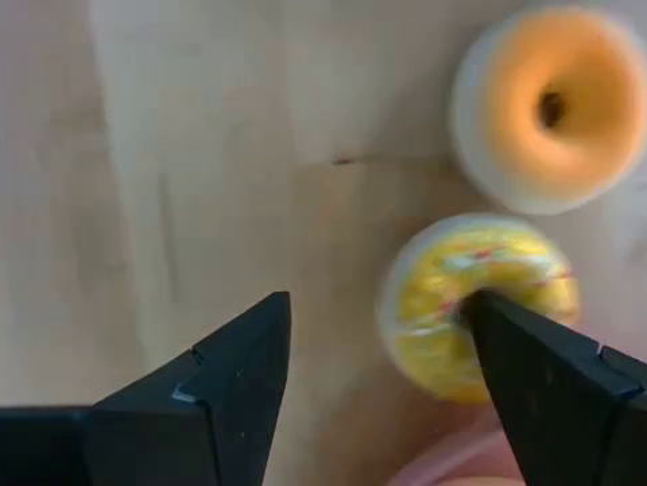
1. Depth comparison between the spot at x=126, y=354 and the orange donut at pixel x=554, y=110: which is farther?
the spot at x=126, y=354
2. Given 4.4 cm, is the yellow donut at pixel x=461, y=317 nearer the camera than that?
no
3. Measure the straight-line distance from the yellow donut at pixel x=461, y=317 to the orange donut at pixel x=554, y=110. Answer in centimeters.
~5.2 cm
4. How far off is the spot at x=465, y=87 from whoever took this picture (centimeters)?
~9.6 cm
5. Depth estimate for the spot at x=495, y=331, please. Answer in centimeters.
~9.1 cm
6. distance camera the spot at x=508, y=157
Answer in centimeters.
~9.2 cm
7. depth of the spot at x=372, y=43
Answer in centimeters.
~10.9 cm
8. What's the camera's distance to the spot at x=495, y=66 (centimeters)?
~9.1 cm
